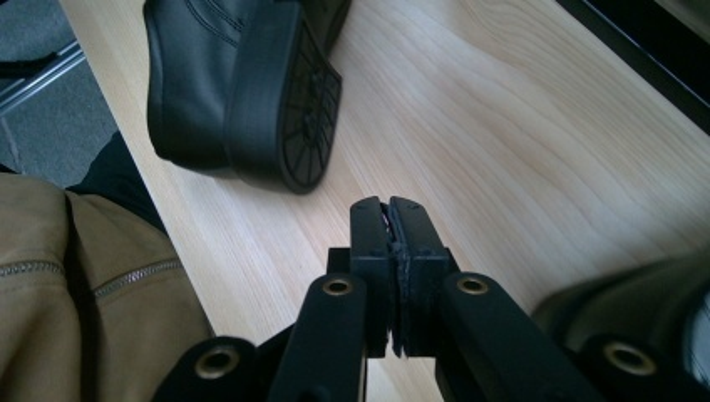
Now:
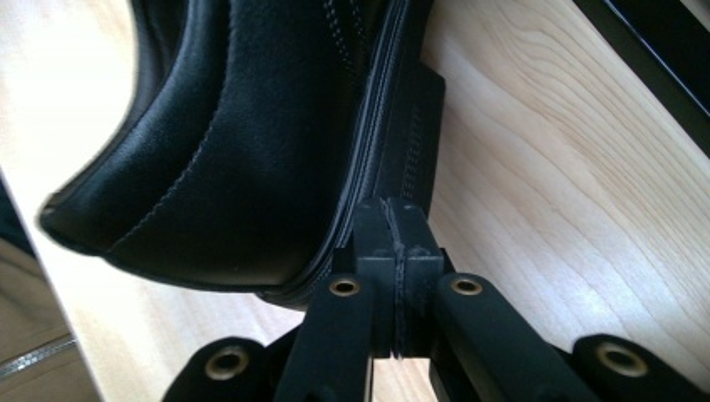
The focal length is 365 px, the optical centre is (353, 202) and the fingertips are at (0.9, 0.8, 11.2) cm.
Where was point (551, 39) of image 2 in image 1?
[515, 8]
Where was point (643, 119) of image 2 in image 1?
[608, 71]
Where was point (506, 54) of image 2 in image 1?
[479, 22]
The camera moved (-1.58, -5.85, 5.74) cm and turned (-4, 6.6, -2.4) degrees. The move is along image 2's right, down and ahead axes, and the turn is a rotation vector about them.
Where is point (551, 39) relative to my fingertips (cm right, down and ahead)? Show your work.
Same point in image 1: (515, 8)
Lens distortion: small
With the camera's turn undone = (515, 8) rotated by (4, -6.6, 2.4) degrees = (480, -10)
Shift in x = 480 - 551 = -71 px
Pixels from centre = 480 - 353 = 127 px
Depth = (focal length * move right - pixels from centre * move ahead) / shift = (365 * (-1.58) - 127 * 5.74) / (-71) = (-576.7 - 728.98) / (-71) = -1305.68 / (-71) = 18.4 cm
Right of the camera ~ 10.1 cm
Down from the camera ~ -8.3 cm
From the fingertips = (right, down, depth) - fingertips = (10.1, -8.3, 18.4) - (0.9, 0.8, 11.2) = (9.2, -9.1, 7.2) cm
Between the fingers? no
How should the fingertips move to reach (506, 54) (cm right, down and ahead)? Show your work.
Same point in image 1: (479, 22)
Lens distortion: small
With the camera's turn undone = (479, 22) rotated by (4, -6.6, 2.4) degrees = (445, 1)
Shift in x = 445 - 506 = -61 px
Pixels from centre = 445 - 353 = 92 px
Depth = (focal length * move right - pixels from centre * move ahead) / shift = (365 * (-1.58) - 92 * 5.74) / (-61) = (-576.7 - 528.08) / (-61) = -1104.78 / (-61) = 18.1 cm
Right of the camera = (x - centre x) * depth / focal length = (506 - 353) * 18.1 / 365 = 7.6 cm
Down from the camera = (y - centre y) * depth / focal length = (54 - 202) * 18.1 / 365 = -7.3 cm
From the fingertips = (right, down, depth) - fingertips = (7.6, -7.3, 18.1) - (0.9, 0.8, 11.2) = (6.7, -8.1, 6.9) cm
Between the fingers? no
